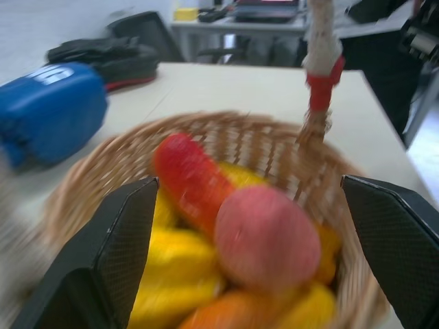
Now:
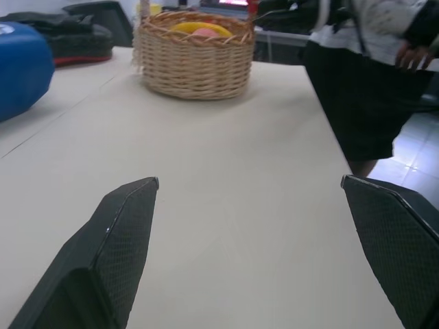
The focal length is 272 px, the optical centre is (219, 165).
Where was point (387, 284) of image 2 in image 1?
on the gripper
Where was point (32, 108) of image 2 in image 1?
[89, 143]
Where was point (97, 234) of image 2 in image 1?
on the gripper
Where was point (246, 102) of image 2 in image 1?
hidden
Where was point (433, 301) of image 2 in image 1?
on the gripper
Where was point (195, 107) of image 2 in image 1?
hidden
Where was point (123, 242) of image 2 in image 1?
on the gripper
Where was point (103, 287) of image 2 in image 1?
on the gripper
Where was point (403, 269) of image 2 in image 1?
on the gripper
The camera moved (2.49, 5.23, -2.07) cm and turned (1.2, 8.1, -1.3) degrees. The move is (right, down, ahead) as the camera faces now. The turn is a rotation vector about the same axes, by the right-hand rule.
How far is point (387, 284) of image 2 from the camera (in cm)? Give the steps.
Same point in image 1: it moves with the camera, so can't triangulate
Estimated depth ~ 7.5 cm
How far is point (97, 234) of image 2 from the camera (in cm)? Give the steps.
Same point in image 1: it moves with the camera, so can't triangulate
Estimated depth ~ 6.2 cm
